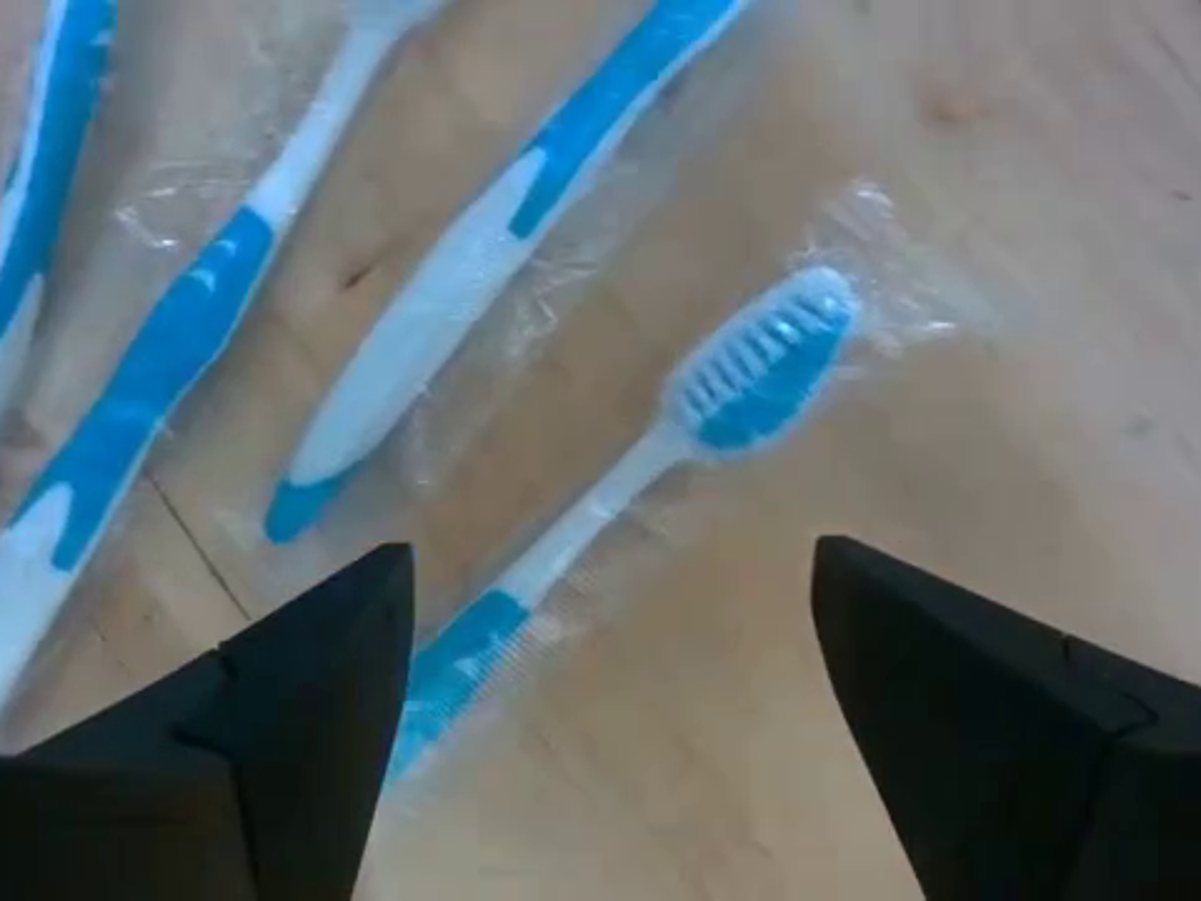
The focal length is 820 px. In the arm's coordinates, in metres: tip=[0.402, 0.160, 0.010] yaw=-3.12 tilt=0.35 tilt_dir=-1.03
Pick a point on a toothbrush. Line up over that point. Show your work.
Toothbrush: at (471, 264)
Where the gripper would land: (640, 563)
Offset right in the picture ≈ -0.024 m
Offset up in the picture ≈ 0.045 m
Picture right, in the arm's axes = (cos(yaw), sin(yaw)) = (cos(-3.12), sin(-3.12)) = (-1.000, -0.022)
Picture up, in the arm's axes = (-sin(yaw), cos(yaw)) = (0.022, -1.000)
Move = offset right · picture right + offset up · picture up = -0.024 · (-1.000, -0.022) + 0.045 · (0.022, -1.000) = (0.025, -0.044) m
Target = tip + move = (0.402, 0.160) + (0.025, -0.044) = (0.427, 0.116) m
Length of the move = √(0.025² + (-0.044)²) = 0.051 m
Already lined up (within 0.02 m)? 0.051 ≥ 0.02, so no
